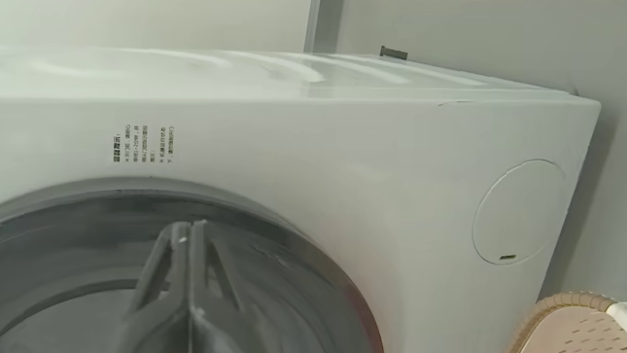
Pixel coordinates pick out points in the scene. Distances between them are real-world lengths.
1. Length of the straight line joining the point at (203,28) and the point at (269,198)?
approximately 24.1 in
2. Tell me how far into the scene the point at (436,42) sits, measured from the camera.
approximately 31.3 in
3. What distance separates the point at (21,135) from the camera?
approximately 13.1 in
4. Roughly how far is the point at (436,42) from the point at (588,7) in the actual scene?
approximately 9.8 in
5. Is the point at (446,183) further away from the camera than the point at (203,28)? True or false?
false
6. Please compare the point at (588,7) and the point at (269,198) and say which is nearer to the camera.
the point at (269,198)
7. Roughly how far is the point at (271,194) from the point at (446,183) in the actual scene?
approximately 6.8 in
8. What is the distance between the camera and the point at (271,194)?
approximately 16.5 in
